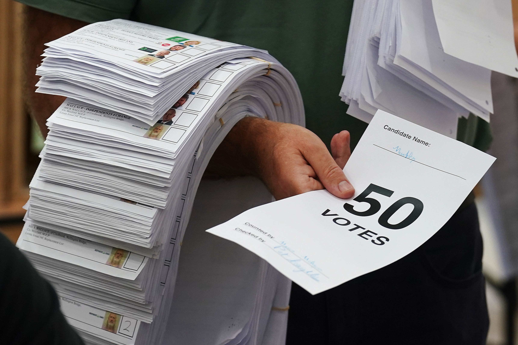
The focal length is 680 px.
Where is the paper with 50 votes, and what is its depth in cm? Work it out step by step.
Location: (374, 213)
Endpoints: (262, 257), (480, 151)
Apparent span = √((480 − 262)² + (257 − 151)²) = 242 px
Actual span ≈ 22.0 cm
Distance = focal length × actual span ÷ apparent span = 680 × 22.0 ÷ 242 = 61.8 cm
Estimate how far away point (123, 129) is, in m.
0.622
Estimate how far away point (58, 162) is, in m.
0.636
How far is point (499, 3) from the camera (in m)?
0.841
